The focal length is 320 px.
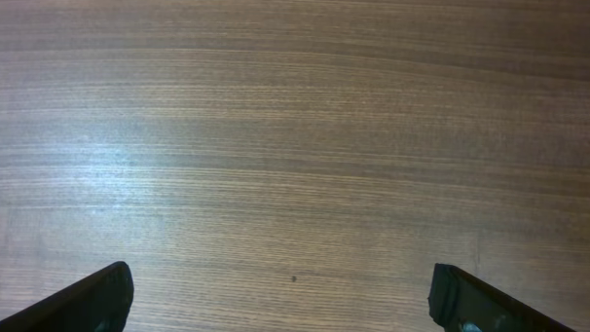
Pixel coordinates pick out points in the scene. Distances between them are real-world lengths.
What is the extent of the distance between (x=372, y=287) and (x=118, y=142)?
0.996ft

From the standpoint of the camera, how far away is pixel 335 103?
33.4 centimetres

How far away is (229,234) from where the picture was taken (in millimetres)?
318

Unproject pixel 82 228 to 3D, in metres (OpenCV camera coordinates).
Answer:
(-0.224, 0.066, 0.324)

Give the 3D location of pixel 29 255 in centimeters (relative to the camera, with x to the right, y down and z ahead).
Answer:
(-27.9, 9.4, 32.1)

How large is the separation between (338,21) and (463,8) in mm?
137

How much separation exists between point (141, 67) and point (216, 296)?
261mm

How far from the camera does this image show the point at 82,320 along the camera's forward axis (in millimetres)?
71

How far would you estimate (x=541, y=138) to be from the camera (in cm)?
32.2

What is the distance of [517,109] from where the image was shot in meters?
0.327

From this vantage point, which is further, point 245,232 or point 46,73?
point 46,73

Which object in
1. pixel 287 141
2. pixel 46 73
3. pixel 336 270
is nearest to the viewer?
pixel 336 270

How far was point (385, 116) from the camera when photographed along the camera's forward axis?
33.0 cm

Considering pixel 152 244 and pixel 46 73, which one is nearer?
pixel 152 244

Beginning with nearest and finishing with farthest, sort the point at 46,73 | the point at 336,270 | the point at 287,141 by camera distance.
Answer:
the point at 336,270 < the point at 287,141 < the point at 46,73

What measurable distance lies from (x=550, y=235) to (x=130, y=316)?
0.417m

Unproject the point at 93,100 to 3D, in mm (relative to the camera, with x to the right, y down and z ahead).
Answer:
(-226, -73, 345)

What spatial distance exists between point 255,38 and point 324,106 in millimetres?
110

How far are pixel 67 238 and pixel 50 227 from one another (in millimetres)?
24

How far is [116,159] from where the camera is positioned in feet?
1.095

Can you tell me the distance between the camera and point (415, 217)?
12.36 inches

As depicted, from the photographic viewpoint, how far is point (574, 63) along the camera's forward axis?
0.332 metres

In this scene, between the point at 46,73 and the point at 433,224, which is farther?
the point at 46,73
